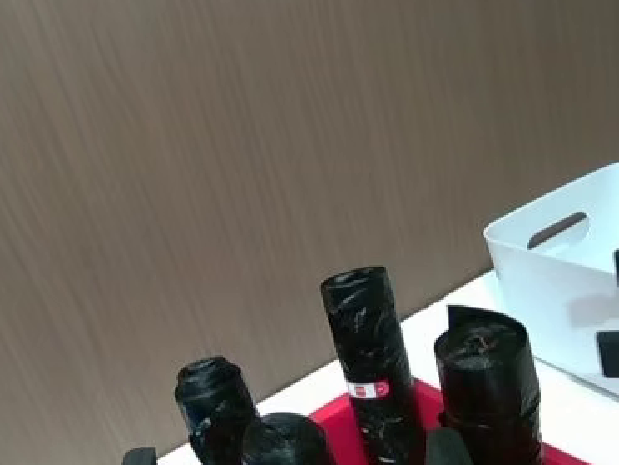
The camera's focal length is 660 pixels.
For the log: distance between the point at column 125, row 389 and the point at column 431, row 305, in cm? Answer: Roughly 34 cm in a straight line.
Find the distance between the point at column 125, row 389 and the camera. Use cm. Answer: 57 cm from the camera.
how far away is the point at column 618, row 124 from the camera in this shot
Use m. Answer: The point at column 618, row 124 sits about 0.84 m away.
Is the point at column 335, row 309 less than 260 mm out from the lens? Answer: no
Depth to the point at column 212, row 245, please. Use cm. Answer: I'd say 59 cm.
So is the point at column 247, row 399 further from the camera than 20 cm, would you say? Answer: yes
